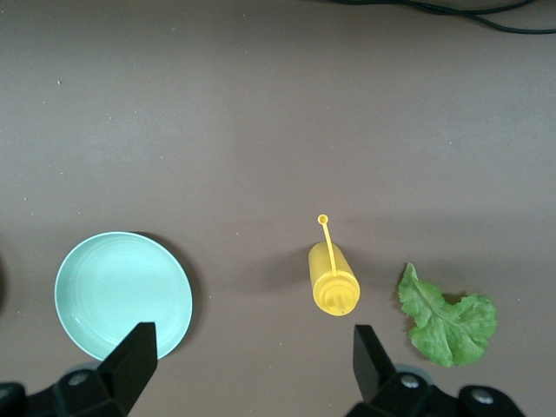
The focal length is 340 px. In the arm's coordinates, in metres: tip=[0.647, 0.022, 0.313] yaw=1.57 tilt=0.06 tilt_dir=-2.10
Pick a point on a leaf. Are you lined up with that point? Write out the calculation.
Leaf: at (453, 334)
Going straight down, the gripper lands at: (281, 232)
Gap right in the picture ~ 0.243 m
Gap up in the picture ~ -0.145 m
Picture right, in the arm's axes = (cos(yaw), sin(yaw)) = (cos(1.57), sin(1.57)) = (0.001, 1.000)
Picture up, in the arm's axes = (-sin(yaw), cos(yaw)) = (-1.000, 0.001)
Move = gap right * picture right + gap up * picture up = 0.243 * (0.001, 1.000) + (-0.145) * (-1.000, 0.001) = (0.145, 0.243) m
Goal = tip + move = (0.647, 0.022) + (0.145, 0.243) = (0.792, 0.265) m
Distance to move = sqrt(0.145**2 + 0.243**2) = 0.283 m
Lined up (within 0.02 m)? 0.283 >= 0.02, so no
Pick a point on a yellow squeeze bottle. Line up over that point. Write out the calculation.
Yellow squeeze bottle: at (336, 291)
Going straight down, the gripper lands at: (281, 232)
Gap right in the picture ~ 0.059 m
Gap up in the picture ~ -0.035 m
Picture right, in the arm's axes = (cos(yaw), sin(yaw)) = (cos(1.57), sin(1.57)) = (0.001, 1.000)
Picture up, in the arm's axes = (-sin(yaw), cos(yaw)) = (-1.000, 0.001)
Move = gap right * picture right + gap up * picture up = 0.059 * (0.001, 1.000) + (-0.035) * (-1.000, 0.001) = (0.035, 0.059) m
Goal = tip + move = (0.647, 0.022) + (0.035, 0.059) = (0.682, 0.081) m
Distance to move = sqrt(0.035**2 + 0.059**2) = 0.069 m
Lined up already (within 0.02 m)? 0.069 >= 0.02, so no
